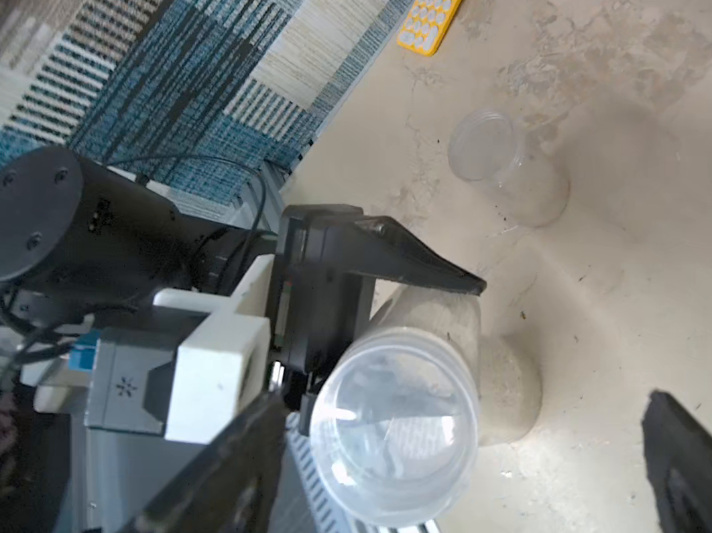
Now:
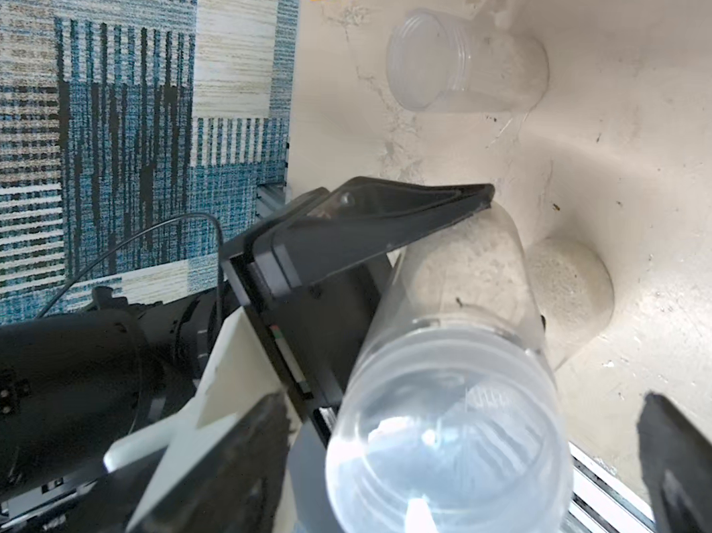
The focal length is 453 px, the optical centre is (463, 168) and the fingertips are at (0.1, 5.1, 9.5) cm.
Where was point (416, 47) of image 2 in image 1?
[483, 133]
